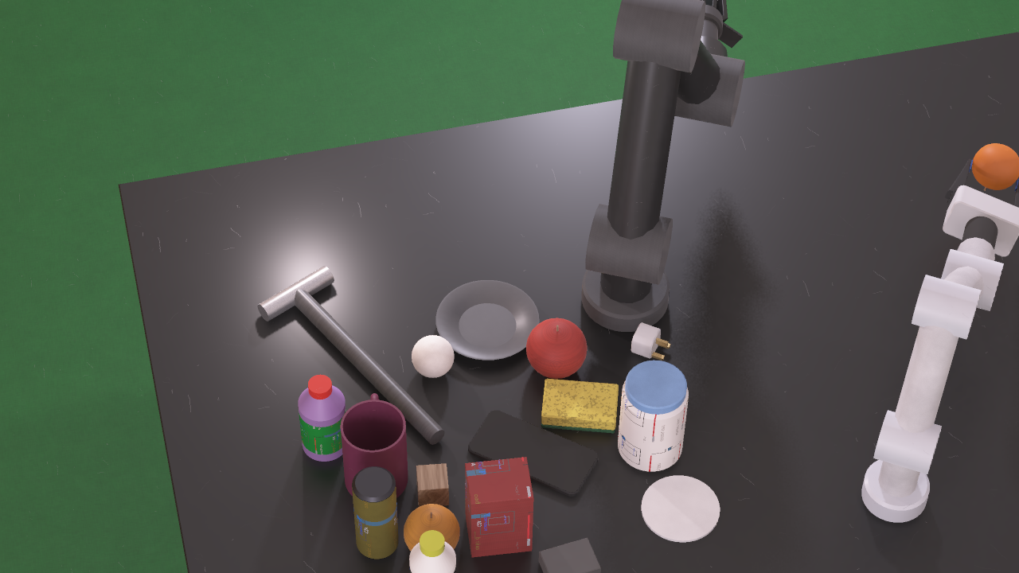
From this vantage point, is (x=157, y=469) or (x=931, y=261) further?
(x=157, y=469)

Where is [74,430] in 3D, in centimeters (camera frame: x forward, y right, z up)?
(363.3, -72.3, -23.9)

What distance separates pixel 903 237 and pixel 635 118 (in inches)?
20.51

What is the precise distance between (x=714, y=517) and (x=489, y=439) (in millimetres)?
310

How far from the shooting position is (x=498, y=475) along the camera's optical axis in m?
2.68

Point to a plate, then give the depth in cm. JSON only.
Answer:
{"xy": [486, 319], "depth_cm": 298.7}

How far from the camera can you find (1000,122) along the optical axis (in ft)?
10.65

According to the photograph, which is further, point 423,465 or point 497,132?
point 497,132

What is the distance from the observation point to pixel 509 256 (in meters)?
3.07

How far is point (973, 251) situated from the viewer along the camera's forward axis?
278.6 centimetres

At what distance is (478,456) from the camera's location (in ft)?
9.31

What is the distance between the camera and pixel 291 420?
287.8 centimetres

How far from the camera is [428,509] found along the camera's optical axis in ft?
8.90

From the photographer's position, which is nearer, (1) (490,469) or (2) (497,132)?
(1) (490,469)

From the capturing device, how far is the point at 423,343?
113.98 inches

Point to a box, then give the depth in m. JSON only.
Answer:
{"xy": [499, 507], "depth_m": 2.666}

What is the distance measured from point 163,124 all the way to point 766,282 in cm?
148.3

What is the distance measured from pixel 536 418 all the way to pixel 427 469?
184mm

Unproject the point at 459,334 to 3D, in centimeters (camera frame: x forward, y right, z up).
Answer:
(296.8, -6.8, -6.5)
